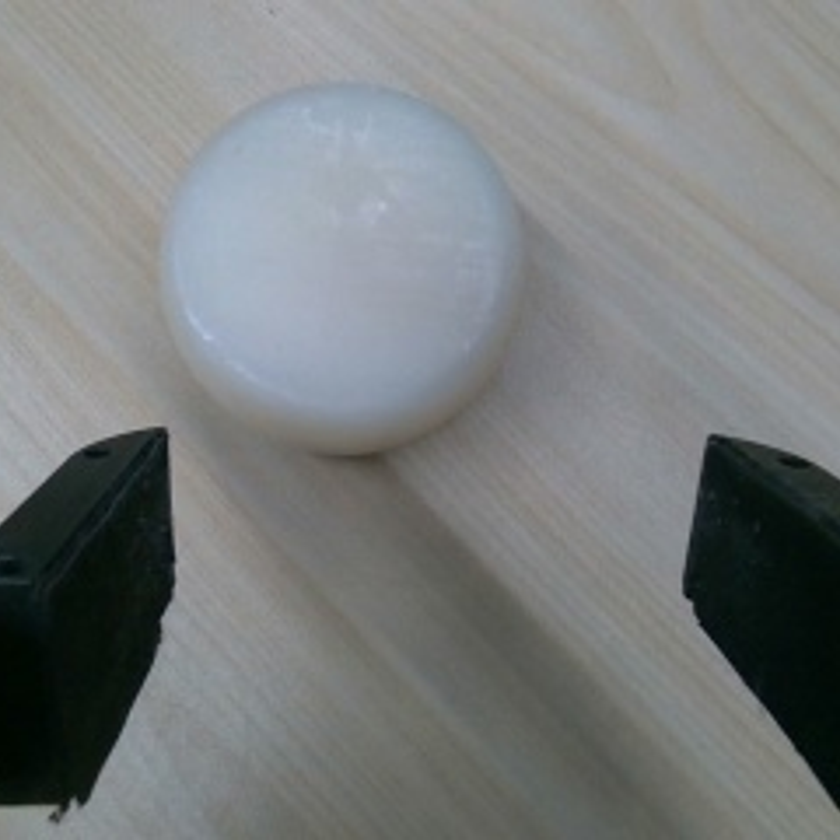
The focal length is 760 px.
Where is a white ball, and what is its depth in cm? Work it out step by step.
Position in the image: (344, 239)
Edges: (341, 85), (341, 453)
Size in the image = 453 - 85 = 368 px
Physical size: about 6.6 cm
Distance from the camera = focal length * physical size / size in the image = 760 * 6.6 / 368 = 13.6 cm
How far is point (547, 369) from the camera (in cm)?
16.1
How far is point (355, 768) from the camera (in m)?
0.15
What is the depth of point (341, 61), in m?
0.17
